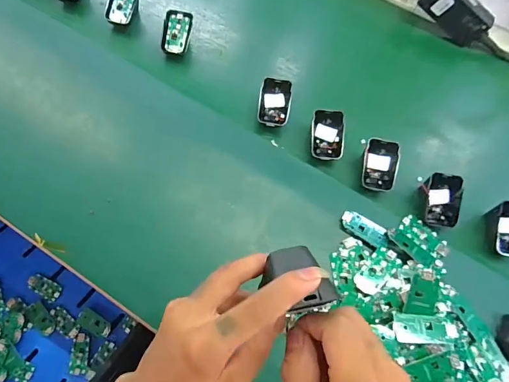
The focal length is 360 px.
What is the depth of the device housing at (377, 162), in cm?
49.3
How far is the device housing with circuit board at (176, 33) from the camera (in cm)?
57.5
